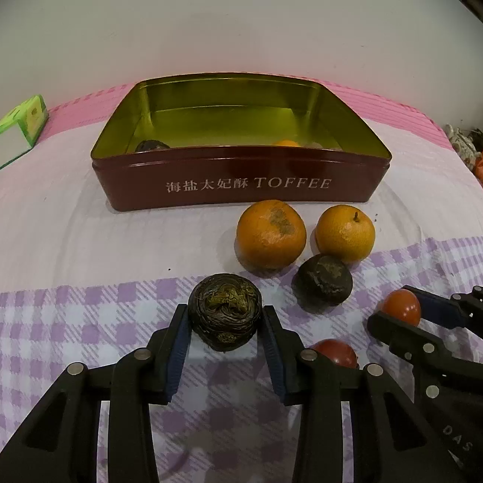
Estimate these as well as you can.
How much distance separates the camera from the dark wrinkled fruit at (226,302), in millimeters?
Estimated at 106 millimeters.
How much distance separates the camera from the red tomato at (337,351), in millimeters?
Estimated at 98 millimeters.
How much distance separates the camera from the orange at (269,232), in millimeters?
Estimated at 123 millimeters.
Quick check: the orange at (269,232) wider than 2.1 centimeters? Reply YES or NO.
YES
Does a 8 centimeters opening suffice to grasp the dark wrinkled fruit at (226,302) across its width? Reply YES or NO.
YES
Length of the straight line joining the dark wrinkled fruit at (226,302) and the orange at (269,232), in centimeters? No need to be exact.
Looks like 5 centimeters.
